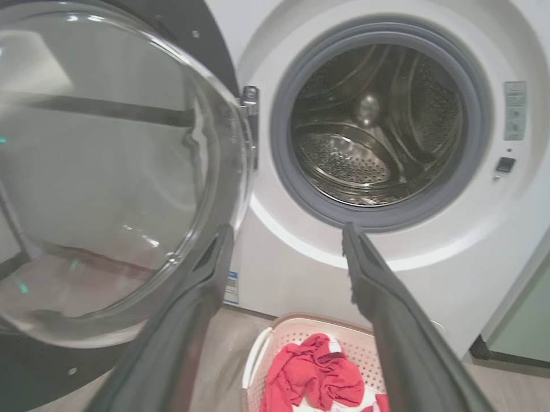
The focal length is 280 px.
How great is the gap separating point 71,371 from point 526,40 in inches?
24.83

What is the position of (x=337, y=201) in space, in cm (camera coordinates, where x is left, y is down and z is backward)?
(-11.9, -0.9, -53.5)

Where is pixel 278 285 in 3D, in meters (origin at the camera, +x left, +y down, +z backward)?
(-0.008, 0.178, -0.635)

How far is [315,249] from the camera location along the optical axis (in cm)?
56.9

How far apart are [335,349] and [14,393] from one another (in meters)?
0.46

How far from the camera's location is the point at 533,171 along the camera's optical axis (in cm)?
37.4

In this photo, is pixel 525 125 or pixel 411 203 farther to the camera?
pixel 411 203

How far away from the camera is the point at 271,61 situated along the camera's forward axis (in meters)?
0.41

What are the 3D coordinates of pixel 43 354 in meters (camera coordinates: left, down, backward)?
(0.211, 0.136, -0.264)

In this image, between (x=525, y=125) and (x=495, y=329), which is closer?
(x=525, y=125)

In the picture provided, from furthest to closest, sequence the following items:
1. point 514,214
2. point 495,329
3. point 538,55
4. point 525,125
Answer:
1. point 495,329
2. point 514,214
3. point 525,125
4. point 538,55

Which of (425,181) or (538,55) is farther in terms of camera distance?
(425,181)

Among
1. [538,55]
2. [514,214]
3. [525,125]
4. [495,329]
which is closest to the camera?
[538,55]

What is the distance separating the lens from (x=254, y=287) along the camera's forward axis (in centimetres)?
66.5

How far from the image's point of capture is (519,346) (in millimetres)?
542

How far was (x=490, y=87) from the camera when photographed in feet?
1.17

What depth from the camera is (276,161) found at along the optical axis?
49.7 cm

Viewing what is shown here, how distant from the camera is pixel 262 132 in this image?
1.559 feet

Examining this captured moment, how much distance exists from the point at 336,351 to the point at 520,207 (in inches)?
15.73

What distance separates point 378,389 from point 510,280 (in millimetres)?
324

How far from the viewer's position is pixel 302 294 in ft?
2.06

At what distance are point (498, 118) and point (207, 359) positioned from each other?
2.330ft

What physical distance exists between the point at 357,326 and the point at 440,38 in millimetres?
488
